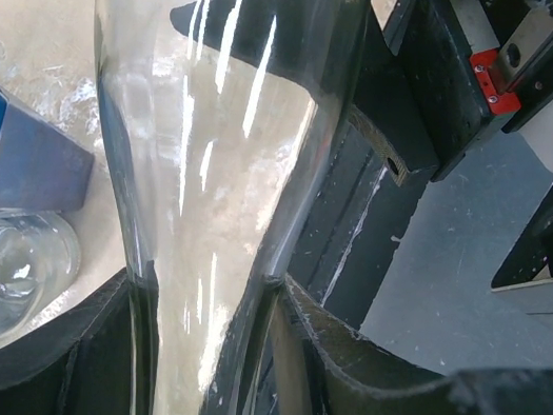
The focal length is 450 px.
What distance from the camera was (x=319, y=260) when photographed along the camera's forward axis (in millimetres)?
473

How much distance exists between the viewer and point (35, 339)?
0.274 feet

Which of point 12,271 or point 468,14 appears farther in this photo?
point 12,271

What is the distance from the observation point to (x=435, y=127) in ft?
0.559

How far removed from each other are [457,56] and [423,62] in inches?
0.97

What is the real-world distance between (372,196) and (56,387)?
439 millimetres

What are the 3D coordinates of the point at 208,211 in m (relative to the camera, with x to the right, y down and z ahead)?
(-0.017, 0.001, 0.109)

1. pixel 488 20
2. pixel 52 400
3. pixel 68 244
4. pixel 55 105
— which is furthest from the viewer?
pixel 55 105

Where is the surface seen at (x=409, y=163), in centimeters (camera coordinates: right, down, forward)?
(4.9, -1.7, 17.6)

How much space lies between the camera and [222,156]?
10.8cm

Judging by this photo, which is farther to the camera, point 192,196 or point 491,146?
point 491,146

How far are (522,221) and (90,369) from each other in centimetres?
53.7

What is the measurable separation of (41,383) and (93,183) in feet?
1.285

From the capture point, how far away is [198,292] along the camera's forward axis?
114 millimetres

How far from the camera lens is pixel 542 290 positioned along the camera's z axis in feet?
0.344

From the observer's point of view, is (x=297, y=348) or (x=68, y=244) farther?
(x=68, y=244)

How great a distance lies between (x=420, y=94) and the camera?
0.572 feet

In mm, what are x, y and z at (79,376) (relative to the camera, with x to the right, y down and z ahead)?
(-36, 31, 79)

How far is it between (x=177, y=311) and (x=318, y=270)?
0.368 metres

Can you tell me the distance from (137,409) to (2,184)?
0.137m

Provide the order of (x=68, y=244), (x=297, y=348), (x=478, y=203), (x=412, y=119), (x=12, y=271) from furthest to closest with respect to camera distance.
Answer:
(x=478, y=203) → (x=68, y=244) → (x=12, y=271) → (x=412, y=119) → (x=297, y=348)

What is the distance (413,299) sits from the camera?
1.627 ft

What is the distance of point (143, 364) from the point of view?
0.114 meters
